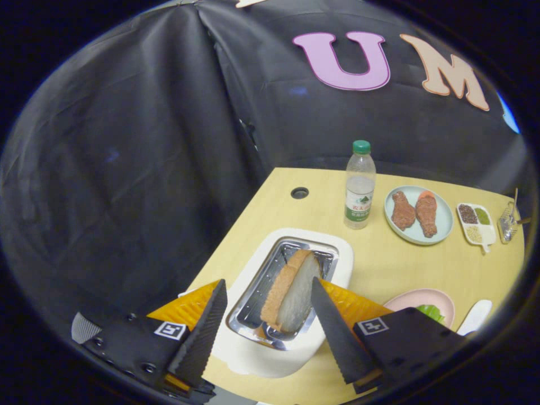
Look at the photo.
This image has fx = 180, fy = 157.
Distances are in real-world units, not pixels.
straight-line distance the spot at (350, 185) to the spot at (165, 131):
554 millimetres
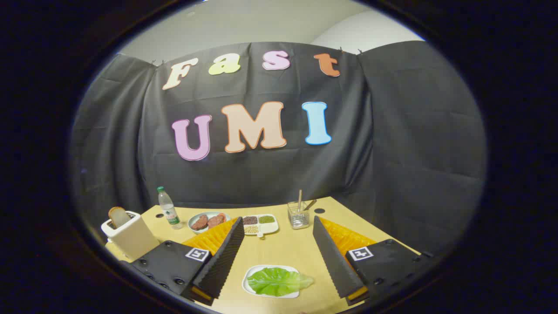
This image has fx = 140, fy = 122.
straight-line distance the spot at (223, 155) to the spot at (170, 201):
466 millimetres
